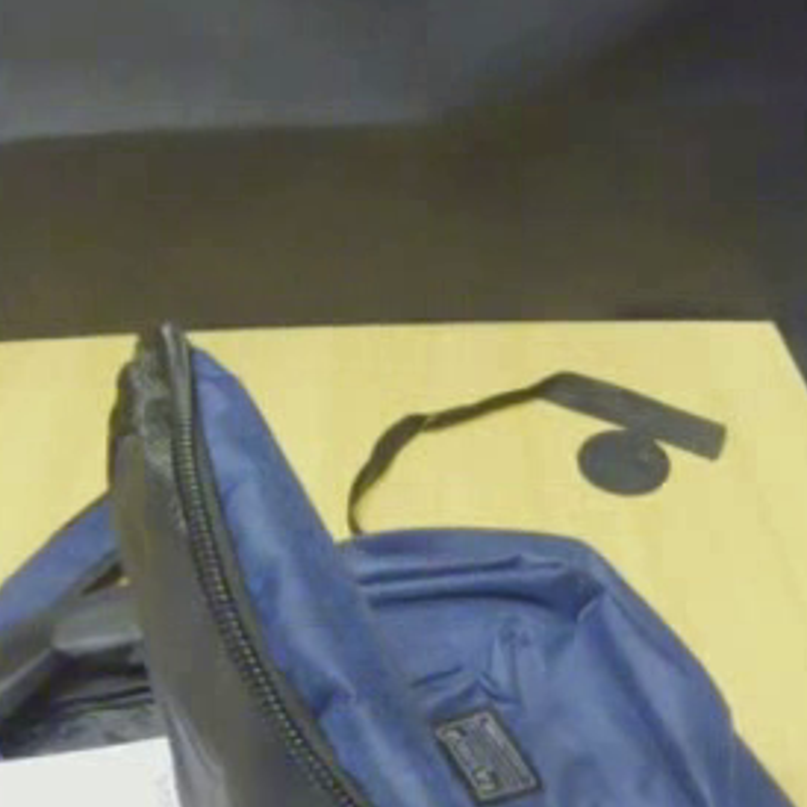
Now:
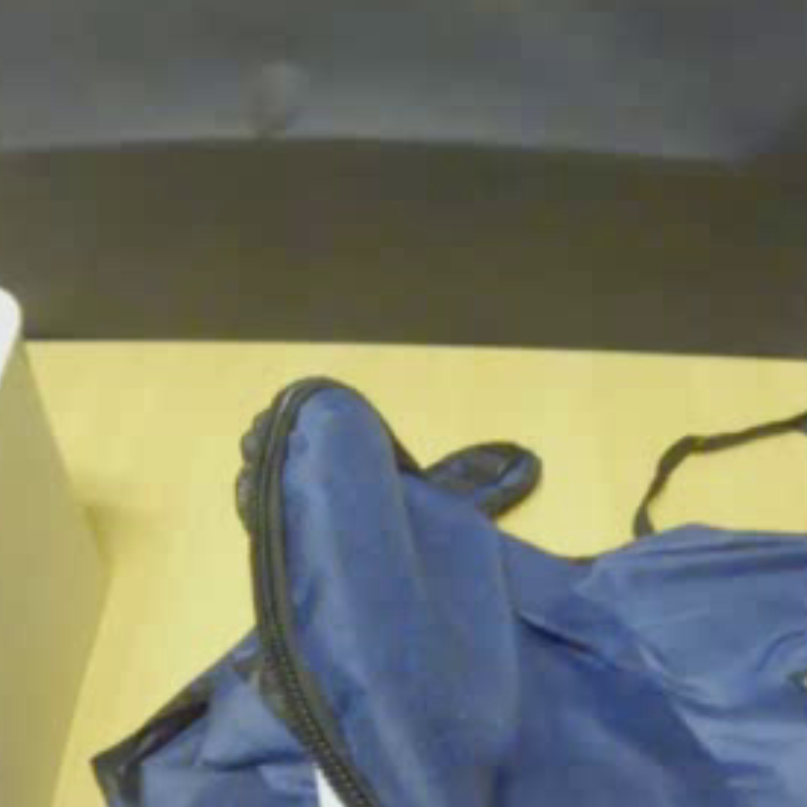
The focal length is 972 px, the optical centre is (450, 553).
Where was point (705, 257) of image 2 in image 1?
[423, 224]
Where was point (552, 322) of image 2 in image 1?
[281, 301]
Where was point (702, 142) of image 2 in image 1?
[398, 106]
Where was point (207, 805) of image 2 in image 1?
out of view
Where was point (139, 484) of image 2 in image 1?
out of view
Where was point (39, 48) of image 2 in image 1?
out of view
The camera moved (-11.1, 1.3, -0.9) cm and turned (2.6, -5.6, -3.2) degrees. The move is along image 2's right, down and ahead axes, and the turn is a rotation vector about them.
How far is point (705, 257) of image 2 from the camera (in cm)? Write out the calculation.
Match in image 1: (423, 224)
Lens distortion: too large to triangulate
Estimated depth ≈ 58.1 cm
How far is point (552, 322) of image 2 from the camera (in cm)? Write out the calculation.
Match in image 1: (281, 301)
Lens distortion: too large to triangulate
Estimated depth ≈ 64.9 cm
